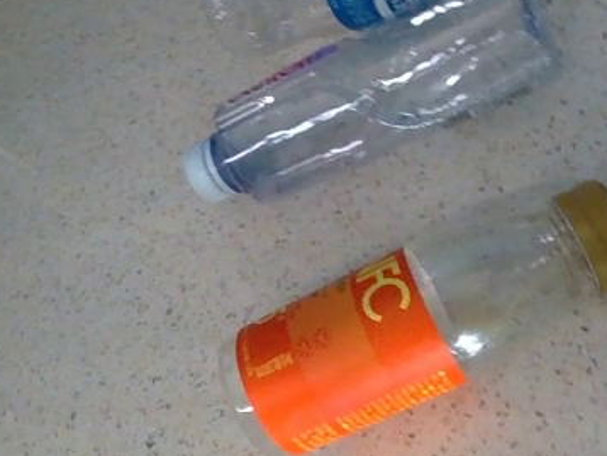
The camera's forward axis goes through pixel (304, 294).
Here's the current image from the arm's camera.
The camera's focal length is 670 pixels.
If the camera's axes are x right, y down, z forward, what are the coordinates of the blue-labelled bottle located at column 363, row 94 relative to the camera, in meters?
(0.026, -0.089, 0.293)

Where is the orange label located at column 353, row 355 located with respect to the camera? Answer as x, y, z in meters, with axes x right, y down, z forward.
(0.018, 0.021, 0.237)

